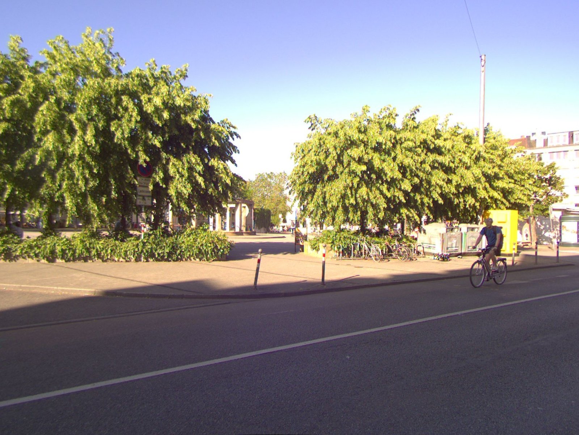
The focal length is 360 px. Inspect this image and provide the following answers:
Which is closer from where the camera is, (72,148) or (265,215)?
(72,148)

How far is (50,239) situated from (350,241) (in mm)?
12004

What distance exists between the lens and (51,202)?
40.2ft

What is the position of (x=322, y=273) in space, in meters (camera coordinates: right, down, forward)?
(0.88, 1.47, 9.72)

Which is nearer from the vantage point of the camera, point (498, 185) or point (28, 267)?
point (28, 267)

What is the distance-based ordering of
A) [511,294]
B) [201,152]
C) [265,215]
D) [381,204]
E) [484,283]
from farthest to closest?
1. [265,215]
2. [381,204]
3. [201,152]
4. [484,283]
5. [511,294]

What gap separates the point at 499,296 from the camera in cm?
791

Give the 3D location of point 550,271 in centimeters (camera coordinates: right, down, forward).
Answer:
(941, 186, 1324)

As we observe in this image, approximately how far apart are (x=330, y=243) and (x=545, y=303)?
9434 millimetres

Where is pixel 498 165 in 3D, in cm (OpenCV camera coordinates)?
(1212, -287, 2122)

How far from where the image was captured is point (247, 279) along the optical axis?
9834 millimetres

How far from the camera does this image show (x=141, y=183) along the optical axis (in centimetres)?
1320

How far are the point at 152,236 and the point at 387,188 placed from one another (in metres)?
10.7

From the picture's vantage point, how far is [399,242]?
52.7ft

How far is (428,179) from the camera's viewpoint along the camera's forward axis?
1774 cm

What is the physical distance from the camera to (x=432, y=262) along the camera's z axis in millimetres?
14691

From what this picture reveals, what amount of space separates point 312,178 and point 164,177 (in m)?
6.86

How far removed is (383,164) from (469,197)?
6269mm

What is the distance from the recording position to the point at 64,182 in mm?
11582

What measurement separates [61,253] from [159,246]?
11.1ft

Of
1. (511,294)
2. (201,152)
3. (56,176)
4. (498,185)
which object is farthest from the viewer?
(498,185)

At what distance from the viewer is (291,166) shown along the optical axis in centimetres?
1872

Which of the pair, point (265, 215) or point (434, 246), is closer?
point (434, 246)
